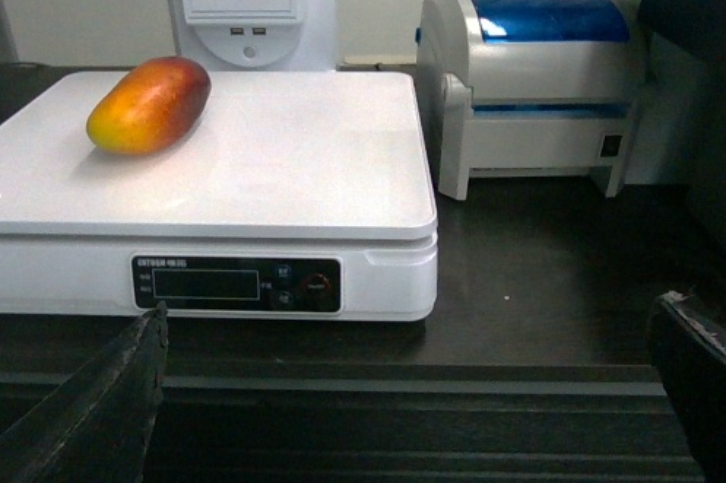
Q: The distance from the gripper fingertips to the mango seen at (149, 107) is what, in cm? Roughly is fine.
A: Around 36 cm.
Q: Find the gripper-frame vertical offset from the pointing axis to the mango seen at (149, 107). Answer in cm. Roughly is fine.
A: Down 9 cm.
